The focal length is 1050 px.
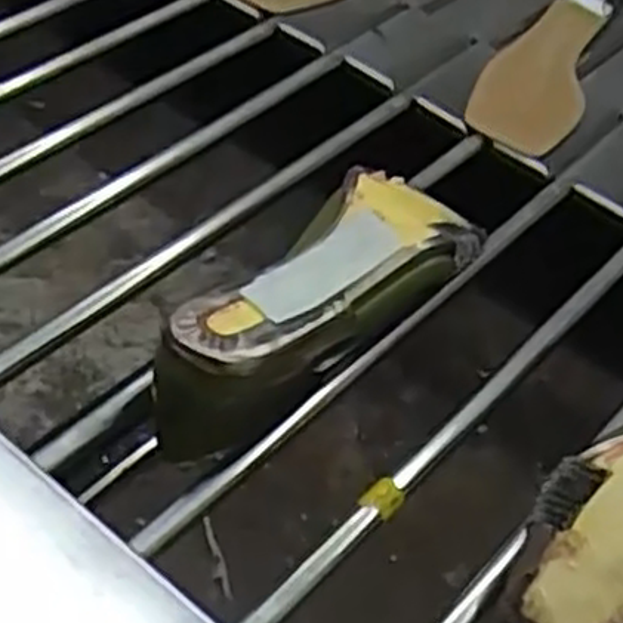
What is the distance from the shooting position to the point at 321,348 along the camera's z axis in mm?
524

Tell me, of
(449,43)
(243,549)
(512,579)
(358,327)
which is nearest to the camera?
(512,579)

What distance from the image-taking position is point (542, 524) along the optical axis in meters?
0.466

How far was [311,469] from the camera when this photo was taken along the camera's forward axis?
733mm

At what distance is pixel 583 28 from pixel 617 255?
23.8 cm

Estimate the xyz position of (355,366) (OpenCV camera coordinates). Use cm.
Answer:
(2.4, 2.9, 56.2)

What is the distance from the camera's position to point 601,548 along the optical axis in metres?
0.457

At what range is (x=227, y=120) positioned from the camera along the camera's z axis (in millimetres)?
693

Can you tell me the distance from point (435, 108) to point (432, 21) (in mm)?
102

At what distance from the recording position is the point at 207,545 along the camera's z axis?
67.6 centimetres

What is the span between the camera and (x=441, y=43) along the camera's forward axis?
31.13 inches

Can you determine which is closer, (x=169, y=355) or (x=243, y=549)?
(x=169, y=355)

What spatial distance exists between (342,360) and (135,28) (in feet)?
1.145

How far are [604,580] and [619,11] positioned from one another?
0.511 meters

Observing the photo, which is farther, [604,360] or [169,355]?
[604,360]

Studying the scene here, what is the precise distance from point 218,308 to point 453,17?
0.409 meters

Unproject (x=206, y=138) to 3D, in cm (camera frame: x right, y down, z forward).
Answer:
(-6.9, -11.3, 67.9)

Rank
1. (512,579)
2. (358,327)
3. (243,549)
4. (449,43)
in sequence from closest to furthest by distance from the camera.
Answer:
(512,579), (358,327), (243,549), (449,43)

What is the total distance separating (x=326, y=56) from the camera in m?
0.746

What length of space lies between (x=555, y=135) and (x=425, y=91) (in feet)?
0.312

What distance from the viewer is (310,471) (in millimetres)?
733

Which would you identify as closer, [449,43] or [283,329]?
[283,329]

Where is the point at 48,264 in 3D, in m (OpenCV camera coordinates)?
(-0.217, -0.039, 0.856)
